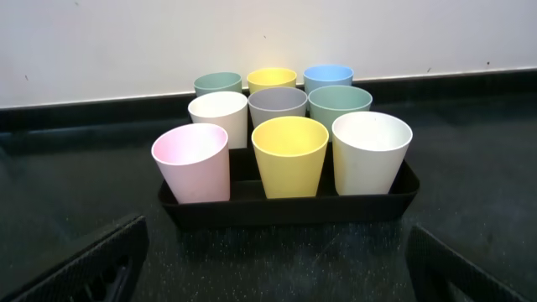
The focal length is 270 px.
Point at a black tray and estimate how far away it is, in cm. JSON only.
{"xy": [289, 205], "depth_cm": 28.0}
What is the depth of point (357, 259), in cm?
25.5
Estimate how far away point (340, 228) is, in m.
0.287
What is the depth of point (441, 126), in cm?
43.8
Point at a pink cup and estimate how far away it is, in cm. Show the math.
Pixel: (192, 164)
Edge pixels: (157, 165), (228, 161)
Span in the image = √((228 - 157)² + (165 - 161)²) = 71 px
True span ≈ 7.1 cm
Depth = focal length · true span / span in the image = 270 · 7.1 / 71 = 27.0 cm
